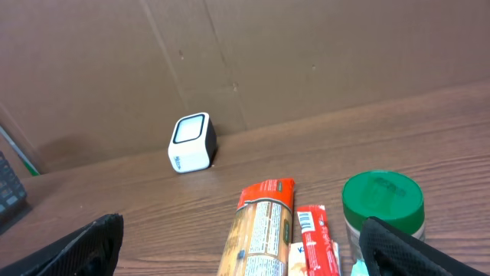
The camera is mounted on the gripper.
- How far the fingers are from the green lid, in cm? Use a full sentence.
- The gap from the gripper tips to the green lid is around 17.8 centimetres.
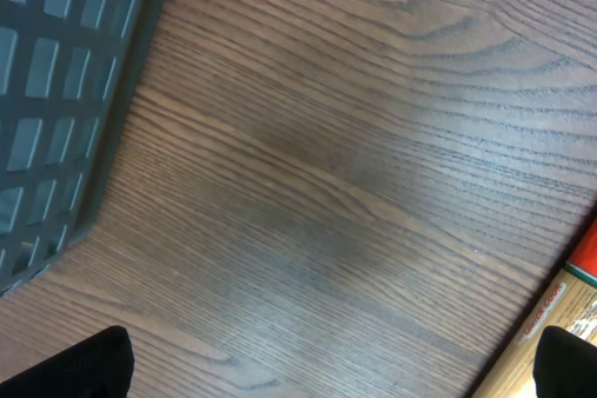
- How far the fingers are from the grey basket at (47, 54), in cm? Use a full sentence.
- The gap from the gripper tips to the grey basket is around 17.4 centimetres.
